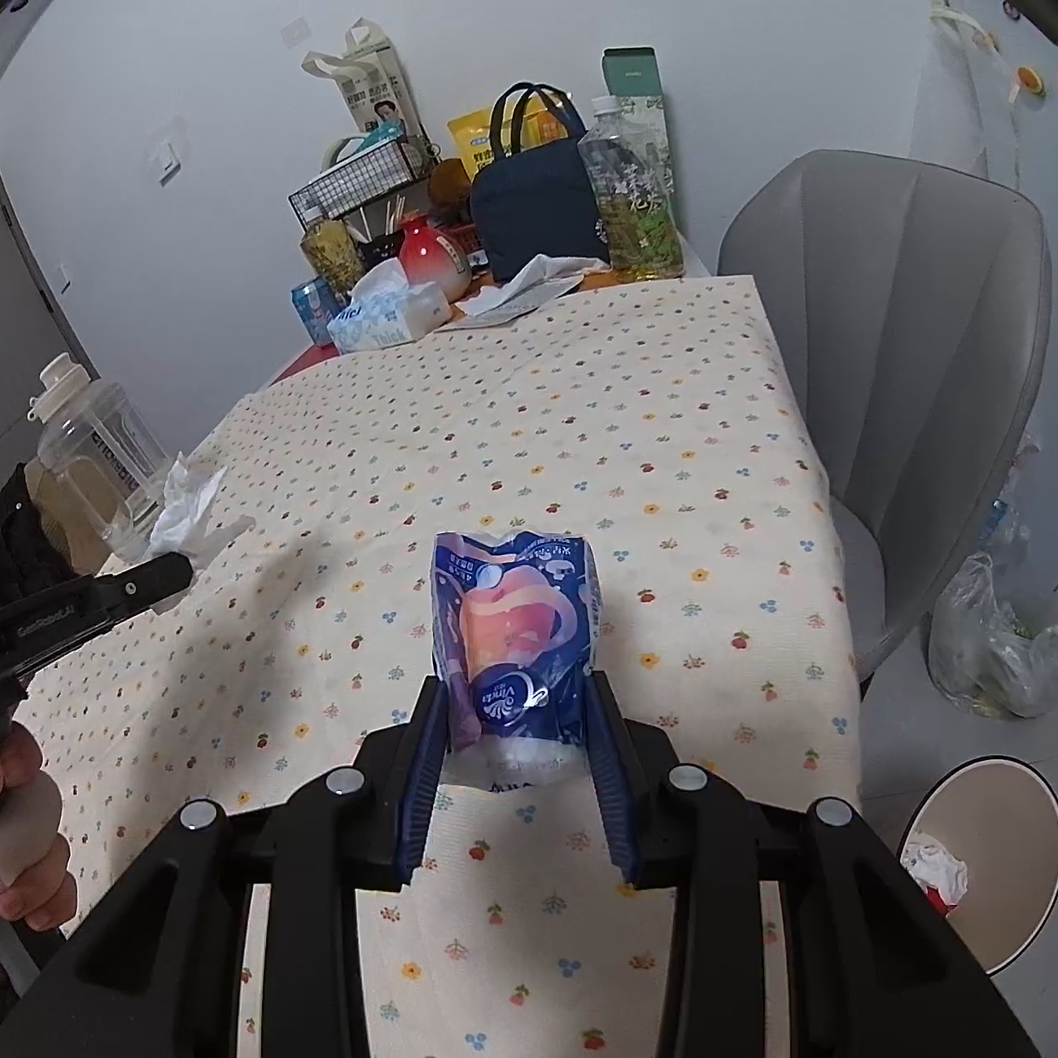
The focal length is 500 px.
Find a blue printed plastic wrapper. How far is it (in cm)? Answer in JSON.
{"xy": [518, 608], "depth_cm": 13.4}
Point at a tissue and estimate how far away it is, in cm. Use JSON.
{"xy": [386, 313], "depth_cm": 52.5}
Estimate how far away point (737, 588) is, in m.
0.199
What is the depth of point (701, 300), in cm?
41.5
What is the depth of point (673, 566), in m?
0.218
